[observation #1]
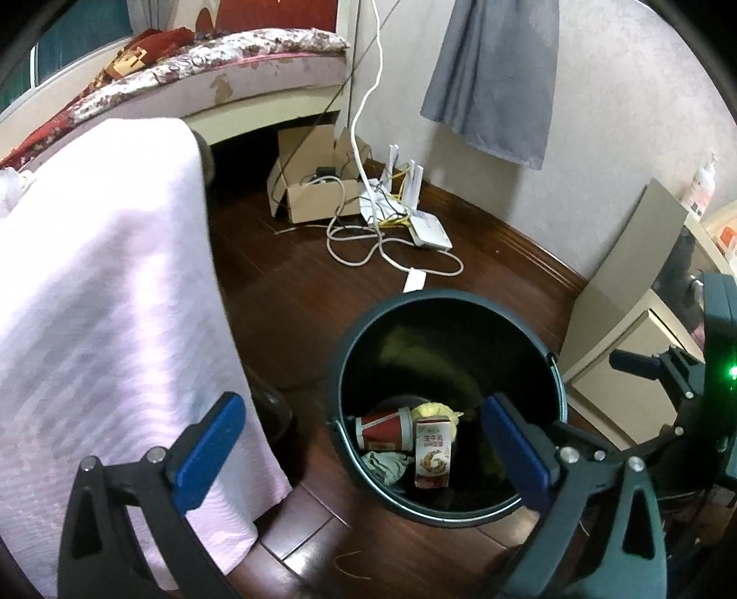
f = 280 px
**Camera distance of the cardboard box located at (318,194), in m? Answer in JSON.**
{"estimate_m": 0.703}

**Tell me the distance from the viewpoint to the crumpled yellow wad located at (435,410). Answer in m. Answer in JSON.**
{"estimate_m": 0.414}

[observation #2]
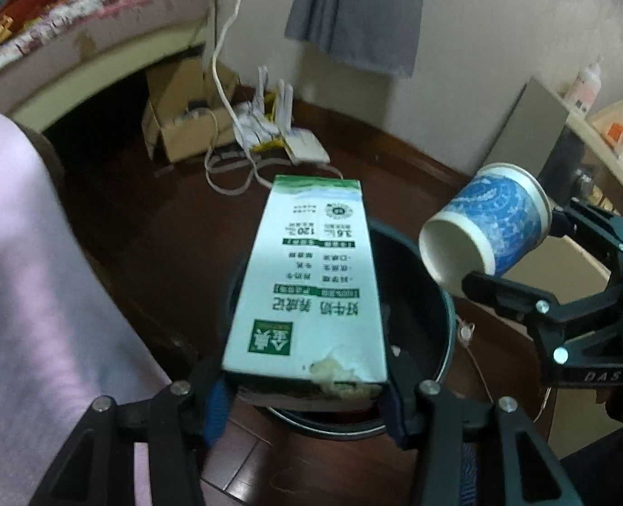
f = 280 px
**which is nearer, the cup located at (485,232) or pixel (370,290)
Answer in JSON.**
{"estimate": "pixel (370,290)"}

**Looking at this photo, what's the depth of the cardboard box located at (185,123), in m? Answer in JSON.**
{"estimate_m": 0.619}

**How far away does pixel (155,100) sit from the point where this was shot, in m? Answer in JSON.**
{"estimate_m": 0.697}

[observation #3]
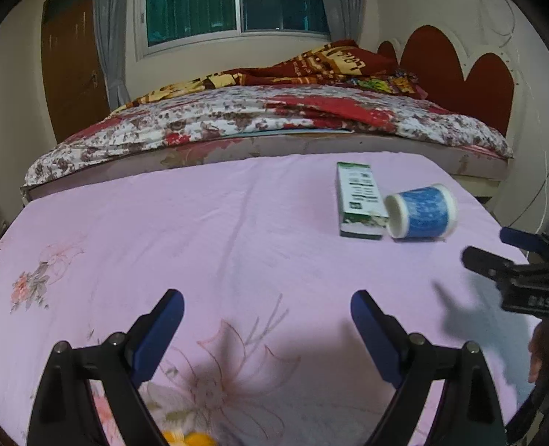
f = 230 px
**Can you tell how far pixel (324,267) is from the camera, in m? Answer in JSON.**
{"estimate_m": 0.225}

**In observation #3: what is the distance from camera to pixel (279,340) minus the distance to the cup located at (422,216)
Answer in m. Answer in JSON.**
{"estimate_m": -0.050}

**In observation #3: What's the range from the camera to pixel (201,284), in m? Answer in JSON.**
{"estimate_m": 0.209}

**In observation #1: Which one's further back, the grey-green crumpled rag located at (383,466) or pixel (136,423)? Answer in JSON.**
{"estimate": "grey-green crumpled rag located at (383,466)"}

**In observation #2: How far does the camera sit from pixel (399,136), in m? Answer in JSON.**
{"estimate_m": 0.755}

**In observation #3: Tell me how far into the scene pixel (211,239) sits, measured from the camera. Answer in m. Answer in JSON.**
{"estimate_m": 0.259}

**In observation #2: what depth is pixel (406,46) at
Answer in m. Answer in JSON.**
{"estimate_m": 0.415}

